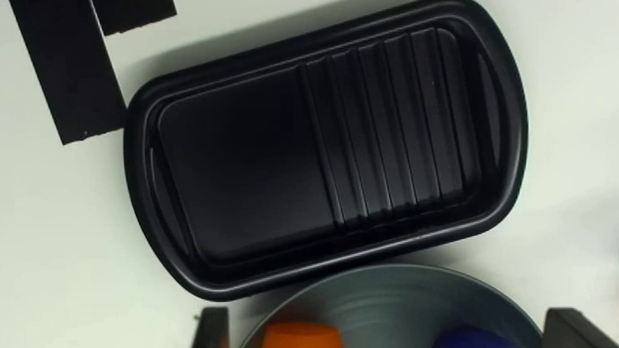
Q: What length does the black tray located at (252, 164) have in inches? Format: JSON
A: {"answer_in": 10.0}
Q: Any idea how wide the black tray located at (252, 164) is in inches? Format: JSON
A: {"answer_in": 6.0}
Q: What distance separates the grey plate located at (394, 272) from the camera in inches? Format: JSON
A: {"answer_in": 15.4}
